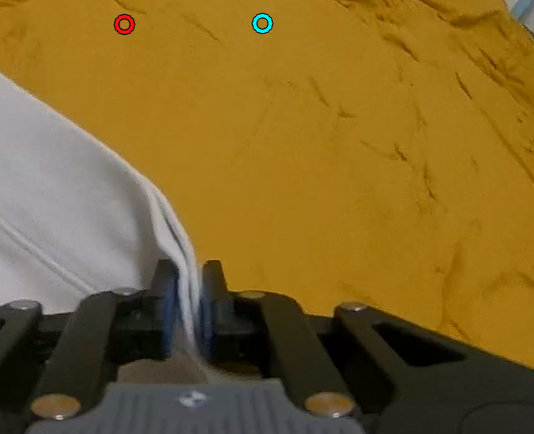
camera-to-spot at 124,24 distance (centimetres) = 28
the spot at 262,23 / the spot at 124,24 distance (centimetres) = 15
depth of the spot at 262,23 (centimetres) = 39
